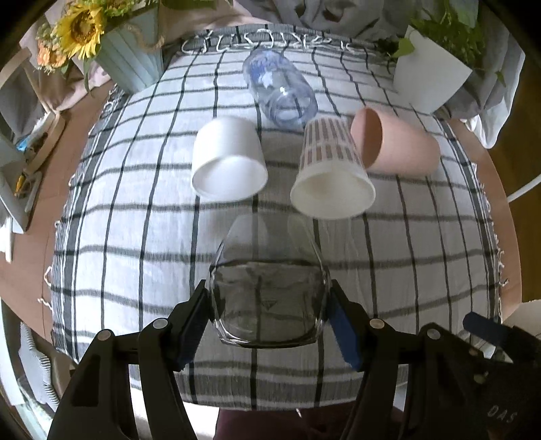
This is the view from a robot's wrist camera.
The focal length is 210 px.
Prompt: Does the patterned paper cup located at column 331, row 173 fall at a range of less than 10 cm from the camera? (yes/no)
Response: no

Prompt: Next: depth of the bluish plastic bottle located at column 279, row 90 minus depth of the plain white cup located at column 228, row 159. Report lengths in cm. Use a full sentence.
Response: The camera's distance to the bluish plastic bottle located at column 279, row 90 is greater than its distance to the plain white cup located at column 228, row 159 by 3.7 cm.

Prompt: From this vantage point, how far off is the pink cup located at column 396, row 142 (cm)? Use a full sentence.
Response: From the viewpoint of this photo, the pink cup located at column 396, row 142 is 16.3 cm away.

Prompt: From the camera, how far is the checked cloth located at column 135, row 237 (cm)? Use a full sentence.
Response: The estimated depth of the checked cloth located at column 135, row 237 from the camera is 19.5 cm.

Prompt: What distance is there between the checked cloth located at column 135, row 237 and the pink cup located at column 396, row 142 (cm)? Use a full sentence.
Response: A straight line from the checked cloth located at column 135, row 237 to the pink cup located at column 396, row 142 would be 28.9 cm long.

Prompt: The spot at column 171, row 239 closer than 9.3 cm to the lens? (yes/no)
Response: no

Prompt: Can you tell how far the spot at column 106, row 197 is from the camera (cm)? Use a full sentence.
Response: The spot at column 106, row 197 lies at roughly 20.9 cm from the camera.

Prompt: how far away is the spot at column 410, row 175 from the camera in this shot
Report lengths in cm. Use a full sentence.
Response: Judging by eye, the spot at column 410, row 175 is 20.7 cm from the camera.

